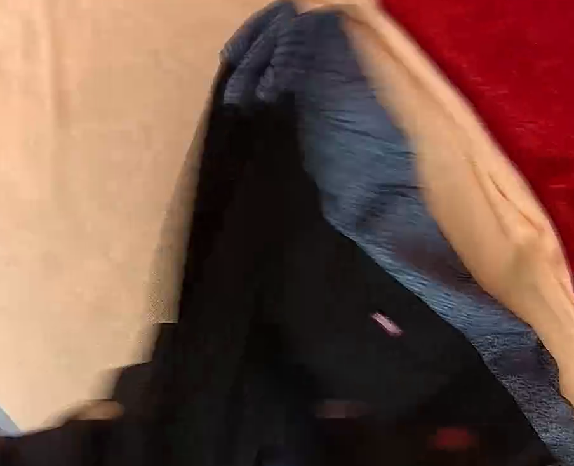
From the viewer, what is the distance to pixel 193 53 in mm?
194

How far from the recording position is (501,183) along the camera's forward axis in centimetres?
17.5

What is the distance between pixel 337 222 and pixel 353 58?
7.9 cm

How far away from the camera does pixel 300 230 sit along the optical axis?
185mm

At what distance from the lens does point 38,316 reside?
9.52 inches

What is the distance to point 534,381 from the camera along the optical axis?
0.608 ft

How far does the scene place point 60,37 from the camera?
0.204 meters

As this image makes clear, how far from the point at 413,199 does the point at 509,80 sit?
73 mm

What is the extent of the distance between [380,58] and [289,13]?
0.160 ft

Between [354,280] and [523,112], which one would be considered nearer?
[523,112]

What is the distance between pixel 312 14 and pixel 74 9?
0.518ft

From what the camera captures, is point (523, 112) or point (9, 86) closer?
point (523, 112)

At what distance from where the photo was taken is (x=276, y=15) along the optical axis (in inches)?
6.89

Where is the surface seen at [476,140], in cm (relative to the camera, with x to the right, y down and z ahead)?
(9.2, -4.3, 17.0)

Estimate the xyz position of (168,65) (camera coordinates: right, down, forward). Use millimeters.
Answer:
(-62, -94, 197)

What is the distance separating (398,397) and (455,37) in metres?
0.172

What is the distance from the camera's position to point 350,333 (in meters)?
0.187

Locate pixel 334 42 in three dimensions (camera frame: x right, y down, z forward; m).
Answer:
(0.026, -0.090, 0.172)

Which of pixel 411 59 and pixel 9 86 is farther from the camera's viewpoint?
pixel 9 86

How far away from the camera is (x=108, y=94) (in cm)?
20.3

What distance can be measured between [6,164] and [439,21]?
10.66 inches
